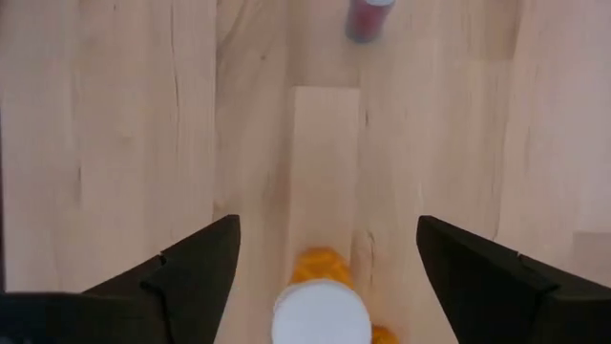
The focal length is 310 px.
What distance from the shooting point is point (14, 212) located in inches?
8.23

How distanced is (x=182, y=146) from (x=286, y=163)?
2.70 inches

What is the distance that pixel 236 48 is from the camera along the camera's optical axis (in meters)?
0.19

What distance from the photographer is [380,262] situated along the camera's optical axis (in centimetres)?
19.8

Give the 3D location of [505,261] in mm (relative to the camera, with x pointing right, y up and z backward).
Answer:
(47, -20, -71)

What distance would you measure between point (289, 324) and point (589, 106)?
21.3cm

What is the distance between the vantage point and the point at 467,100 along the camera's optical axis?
0.19 metres

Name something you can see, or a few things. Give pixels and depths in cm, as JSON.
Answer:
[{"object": "white cap", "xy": [320, 308], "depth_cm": 13.6}]

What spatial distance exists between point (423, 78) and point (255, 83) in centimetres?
10.4

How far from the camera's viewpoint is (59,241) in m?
0.21

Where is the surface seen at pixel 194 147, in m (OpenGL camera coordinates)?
(-0.071, 0.017, -0.199)

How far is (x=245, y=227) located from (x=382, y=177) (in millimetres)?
93

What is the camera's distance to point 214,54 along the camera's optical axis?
0.20 m

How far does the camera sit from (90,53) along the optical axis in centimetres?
19.9

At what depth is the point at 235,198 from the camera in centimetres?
20.0
